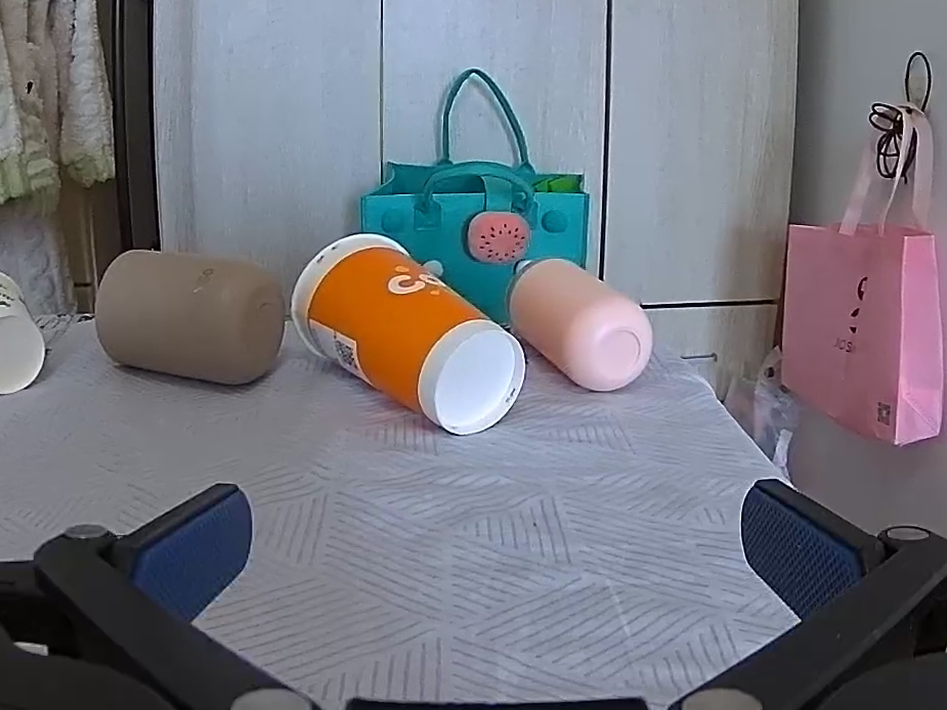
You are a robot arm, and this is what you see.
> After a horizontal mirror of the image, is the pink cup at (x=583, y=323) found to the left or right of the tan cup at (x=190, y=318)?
Left.
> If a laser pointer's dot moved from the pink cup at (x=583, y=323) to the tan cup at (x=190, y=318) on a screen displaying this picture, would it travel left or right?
Left.
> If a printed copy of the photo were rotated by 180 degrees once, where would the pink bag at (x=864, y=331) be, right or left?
Left.
